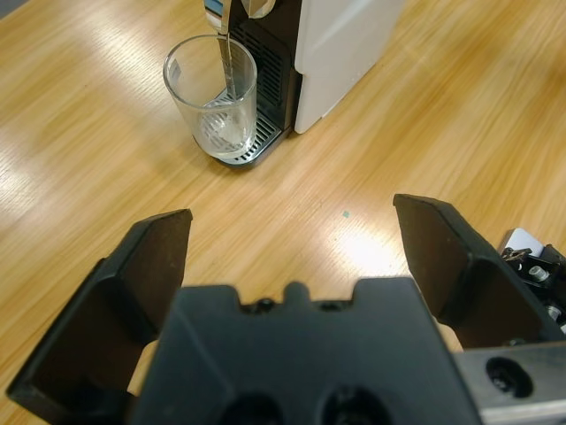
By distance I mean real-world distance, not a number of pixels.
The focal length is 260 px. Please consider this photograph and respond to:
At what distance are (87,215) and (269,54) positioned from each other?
0.245 metres

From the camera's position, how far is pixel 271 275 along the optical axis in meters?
0.282

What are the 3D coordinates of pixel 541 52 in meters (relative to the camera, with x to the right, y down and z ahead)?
(0.415, -0.290, 0.409)

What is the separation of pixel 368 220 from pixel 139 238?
0.872 feet

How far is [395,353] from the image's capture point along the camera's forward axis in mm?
44

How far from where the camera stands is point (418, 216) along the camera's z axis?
10.1 cm

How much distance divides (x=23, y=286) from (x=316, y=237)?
0.301 m

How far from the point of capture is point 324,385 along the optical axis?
4.1 cm

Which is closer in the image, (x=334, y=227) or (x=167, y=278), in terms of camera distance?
(x=167, y=278)

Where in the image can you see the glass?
(211, 92)

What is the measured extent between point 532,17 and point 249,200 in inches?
23.49

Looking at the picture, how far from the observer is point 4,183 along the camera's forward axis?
0.908 feet

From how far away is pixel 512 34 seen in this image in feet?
1.354

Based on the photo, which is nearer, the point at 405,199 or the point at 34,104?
the point at 405,199

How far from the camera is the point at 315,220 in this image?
302 mm

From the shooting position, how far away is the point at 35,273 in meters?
0.258

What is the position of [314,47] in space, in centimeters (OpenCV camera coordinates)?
(2.0, -14.1, 20.3)

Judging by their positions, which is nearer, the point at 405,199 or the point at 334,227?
the point at 405,199
